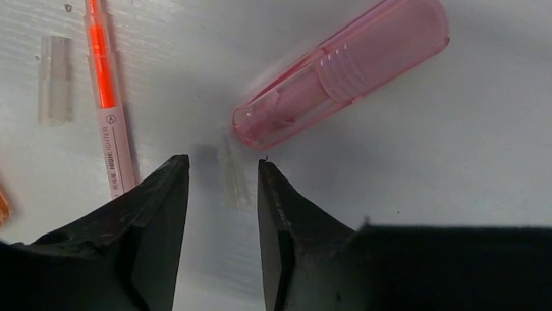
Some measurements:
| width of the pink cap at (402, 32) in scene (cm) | 2.4 |
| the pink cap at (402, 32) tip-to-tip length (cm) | 8.5 |
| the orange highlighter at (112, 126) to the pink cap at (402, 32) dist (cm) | 11.2 |
